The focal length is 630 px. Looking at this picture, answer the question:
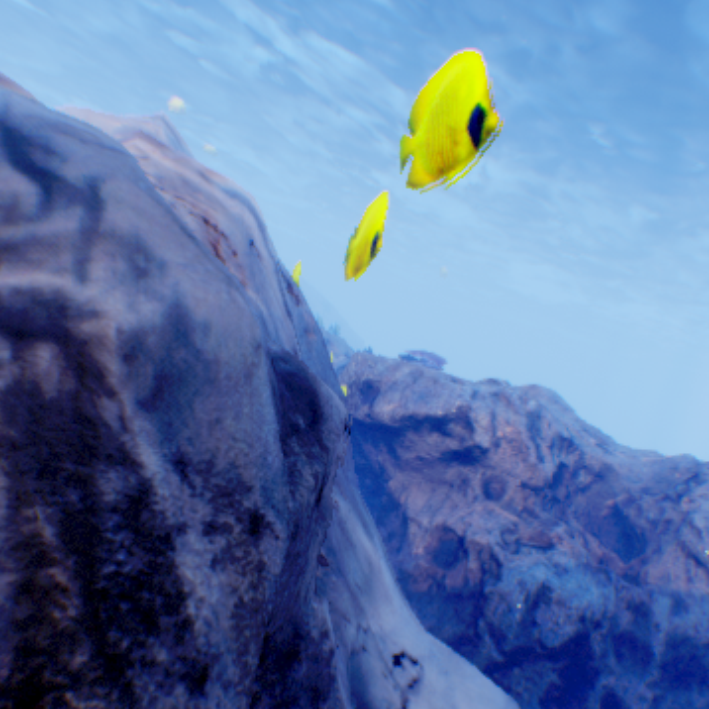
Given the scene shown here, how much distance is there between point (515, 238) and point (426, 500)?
126ft

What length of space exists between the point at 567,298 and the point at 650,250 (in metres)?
23.9

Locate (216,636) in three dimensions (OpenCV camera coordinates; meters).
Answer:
(-0.32, 0.66, 1.37)

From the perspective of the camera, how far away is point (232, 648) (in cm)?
141

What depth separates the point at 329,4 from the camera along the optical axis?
20.9 m

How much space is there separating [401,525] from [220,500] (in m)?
5.83

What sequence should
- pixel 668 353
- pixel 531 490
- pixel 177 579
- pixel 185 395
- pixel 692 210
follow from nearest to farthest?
1. pixel 177 579
2. pixel 185 395
3. pixel 531 490
4. pixel 692 210
5. pixel 668 353

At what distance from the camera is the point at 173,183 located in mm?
3700

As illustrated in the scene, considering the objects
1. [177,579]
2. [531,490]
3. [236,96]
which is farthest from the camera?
[236,96]

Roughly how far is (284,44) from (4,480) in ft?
85.7

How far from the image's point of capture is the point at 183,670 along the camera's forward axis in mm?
1248

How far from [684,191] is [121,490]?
29039mm

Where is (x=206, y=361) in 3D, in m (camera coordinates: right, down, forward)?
(-0.38, 0.03, 1.60)

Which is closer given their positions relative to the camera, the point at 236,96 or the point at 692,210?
the point at 692,210

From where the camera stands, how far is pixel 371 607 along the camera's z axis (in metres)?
3.40

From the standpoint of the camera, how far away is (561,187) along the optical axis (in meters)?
30.5

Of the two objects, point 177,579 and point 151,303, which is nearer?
point 177,579

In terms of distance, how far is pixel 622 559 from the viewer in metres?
6.89

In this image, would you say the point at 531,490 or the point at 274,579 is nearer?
the point at 274,579

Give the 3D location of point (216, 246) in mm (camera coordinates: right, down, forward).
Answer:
(-748, -548, 3500)

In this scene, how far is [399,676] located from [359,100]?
27277mm

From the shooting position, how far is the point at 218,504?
1535mm

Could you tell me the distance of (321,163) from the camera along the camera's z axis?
39845 mm
